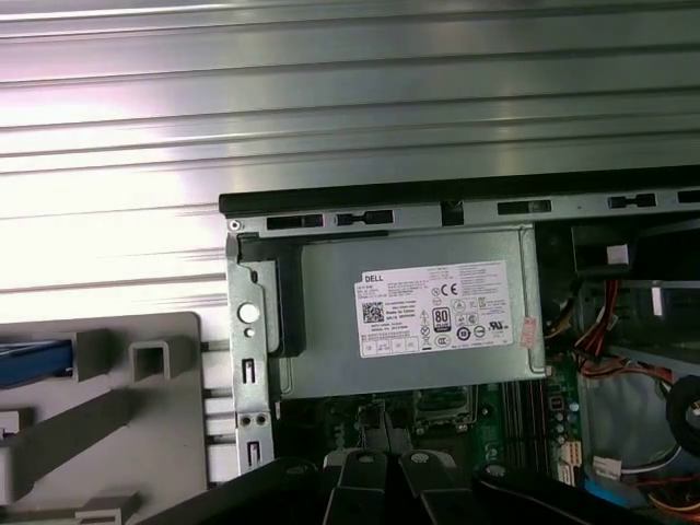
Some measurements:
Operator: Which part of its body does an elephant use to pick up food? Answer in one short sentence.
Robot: An elephant picks up food with its trunk.
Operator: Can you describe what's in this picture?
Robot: A robot's black gripper is over an open desktop computer lying on a ridged metal surface, with a grey fixture off to the left.
Operator: depth from camera for the point at [249, 362]
Use centimetres.
Robot: 19.9cm.
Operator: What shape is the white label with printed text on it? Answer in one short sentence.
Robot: The label is roughly rectangular.
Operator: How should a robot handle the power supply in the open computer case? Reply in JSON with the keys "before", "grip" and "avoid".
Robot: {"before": "Make sure the computer is unplugged and the supply's cables and fasteners are released", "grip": "Hold the metal housing firmly by its sides and lift it slowly", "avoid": "Pulling on the wires, knocking the circuit board or opening the housing"}
Operator: Estimate the distance between the camera and the spot at pixel [37, 475]. Use centimetres.
Robot: 24.5cm.
